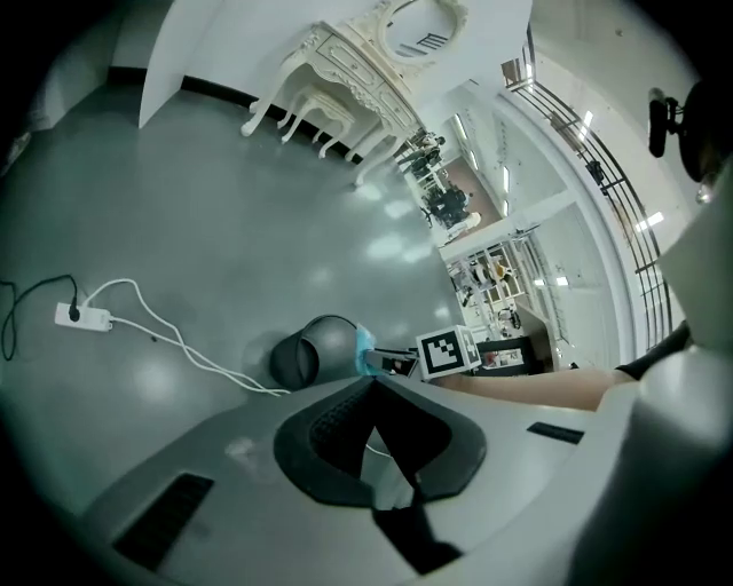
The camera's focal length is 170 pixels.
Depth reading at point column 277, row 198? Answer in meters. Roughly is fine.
0.7m
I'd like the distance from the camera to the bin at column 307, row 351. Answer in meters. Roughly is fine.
0.6m
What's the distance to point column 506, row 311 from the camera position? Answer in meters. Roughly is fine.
2.3m
